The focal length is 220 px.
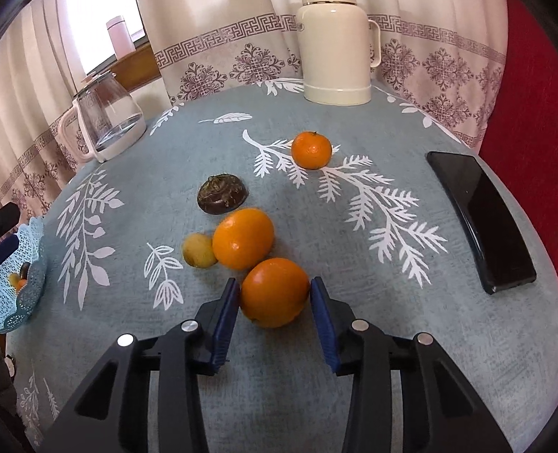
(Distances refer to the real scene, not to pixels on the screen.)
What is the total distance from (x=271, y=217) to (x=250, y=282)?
0.081 m

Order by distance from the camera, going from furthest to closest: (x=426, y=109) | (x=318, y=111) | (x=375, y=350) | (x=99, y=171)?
(x=426, y=109) → (x=99, y=171) → (x=318, y=111) → (x=375, y=350)

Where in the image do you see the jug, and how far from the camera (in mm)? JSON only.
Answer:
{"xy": [335, 46], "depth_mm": 246}

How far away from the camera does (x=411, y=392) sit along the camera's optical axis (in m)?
0.048

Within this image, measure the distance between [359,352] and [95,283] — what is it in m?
0.237

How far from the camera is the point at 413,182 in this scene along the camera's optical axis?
182 millimetres

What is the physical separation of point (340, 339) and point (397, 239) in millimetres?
105

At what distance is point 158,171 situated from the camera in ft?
0.878

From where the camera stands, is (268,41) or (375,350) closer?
(375,350)

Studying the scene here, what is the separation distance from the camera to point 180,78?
1.432 feet

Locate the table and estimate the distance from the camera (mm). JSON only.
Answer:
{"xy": [307, 374], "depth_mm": 102}

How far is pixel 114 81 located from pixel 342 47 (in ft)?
1.500

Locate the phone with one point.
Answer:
(481, 221)

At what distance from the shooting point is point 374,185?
0.185m

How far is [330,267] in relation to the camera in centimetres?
14.3

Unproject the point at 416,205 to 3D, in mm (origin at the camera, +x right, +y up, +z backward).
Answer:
(118, 18, -164)

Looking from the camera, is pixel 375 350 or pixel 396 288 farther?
pixel 396 288

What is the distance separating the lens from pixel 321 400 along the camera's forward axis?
90 mm

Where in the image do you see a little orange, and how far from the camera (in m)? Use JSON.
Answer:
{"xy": [311, 149], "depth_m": 0.196}

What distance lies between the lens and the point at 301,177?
20.6 centimetres

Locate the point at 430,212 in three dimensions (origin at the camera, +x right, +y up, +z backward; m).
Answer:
(0.129, 0.012, -0.157)

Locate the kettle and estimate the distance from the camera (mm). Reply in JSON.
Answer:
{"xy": [107, 122], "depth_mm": 350}

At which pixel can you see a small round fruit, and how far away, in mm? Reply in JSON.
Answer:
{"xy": [199, 249], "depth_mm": 147}
